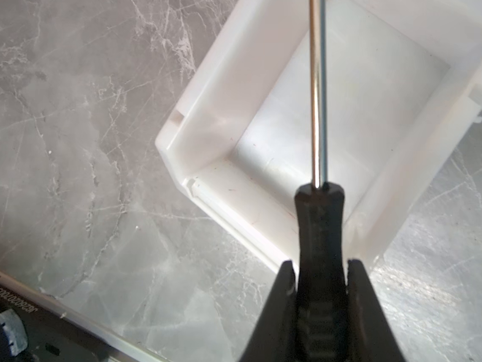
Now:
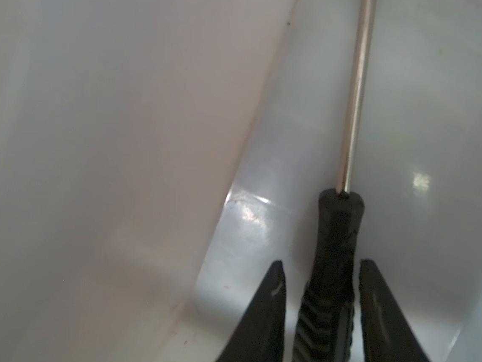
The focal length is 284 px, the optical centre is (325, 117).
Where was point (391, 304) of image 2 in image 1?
on the gripper
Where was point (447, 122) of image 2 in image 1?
[380, 83]
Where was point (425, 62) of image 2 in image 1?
[371, 54]
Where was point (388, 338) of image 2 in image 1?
on the gripper
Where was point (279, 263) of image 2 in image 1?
on the gripper
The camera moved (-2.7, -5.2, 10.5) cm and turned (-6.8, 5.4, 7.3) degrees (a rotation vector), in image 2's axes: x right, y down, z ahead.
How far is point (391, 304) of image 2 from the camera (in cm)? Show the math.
In image 1: it moves with the camera, so can't triangulate
Depth by eye ≈ 7.4 cm
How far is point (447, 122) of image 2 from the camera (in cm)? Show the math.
In image 1: (380, 83)
Lens distortion: small
Corrected for the turn = (380, 83) rotated by (6.8, -5.4, -7.3) degrees = (347, 44)
Disparity in x = 347 − 447 = -100 px
Pixels from centre = 347 − 325 = 22 px
Depth = (focal length × move right − pixels from centre × move ahead) / disparity = (284 × (-2.7) − 22 × 10.5) / (-100) = (-766.8 − 231) / (-100) = -997.8 / (-100) = 10.0 cm
